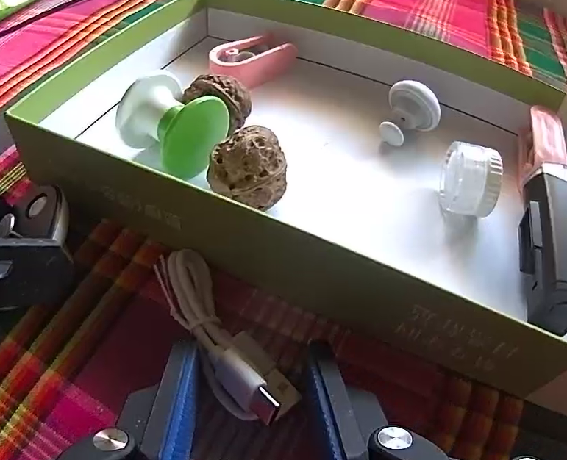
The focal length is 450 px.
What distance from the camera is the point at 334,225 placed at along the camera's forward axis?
0.16 m

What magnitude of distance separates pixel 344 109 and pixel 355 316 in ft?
0.38

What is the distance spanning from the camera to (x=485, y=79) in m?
0.20

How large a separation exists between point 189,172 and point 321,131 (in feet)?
0.22

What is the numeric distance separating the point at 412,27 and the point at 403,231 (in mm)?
193

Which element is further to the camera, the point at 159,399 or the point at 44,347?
the point at 44,347

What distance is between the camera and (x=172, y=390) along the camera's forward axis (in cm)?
9.2

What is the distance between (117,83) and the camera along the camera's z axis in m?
0.20

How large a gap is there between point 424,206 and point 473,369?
0.07 metres

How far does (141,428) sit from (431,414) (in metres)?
0.09

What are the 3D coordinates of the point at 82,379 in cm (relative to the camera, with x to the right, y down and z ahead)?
(-5.9, 4.4, 11.9)

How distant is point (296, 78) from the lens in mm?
225

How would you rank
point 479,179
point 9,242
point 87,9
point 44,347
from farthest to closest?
1. point 87,9
2. point 479,179
3. point 44,347
4. point 9,242

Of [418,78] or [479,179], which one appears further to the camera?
[418,78]

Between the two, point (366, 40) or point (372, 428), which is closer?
point (372, 428)

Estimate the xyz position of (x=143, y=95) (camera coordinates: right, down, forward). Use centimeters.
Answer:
(-5.2, -5.1, 16.0)

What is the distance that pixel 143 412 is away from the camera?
3.35 inches

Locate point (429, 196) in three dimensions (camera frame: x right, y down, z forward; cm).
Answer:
(6.0, -1.4, 17.8)

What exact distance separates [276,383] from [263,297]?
1.27 inches

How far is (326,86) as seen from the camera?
22.3cm

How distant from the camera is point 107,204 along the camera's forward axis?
149 mm

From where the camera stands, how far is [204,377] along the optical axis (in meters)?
0.12

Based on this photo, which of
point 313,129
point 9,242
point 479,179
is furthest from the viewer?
point 313,129
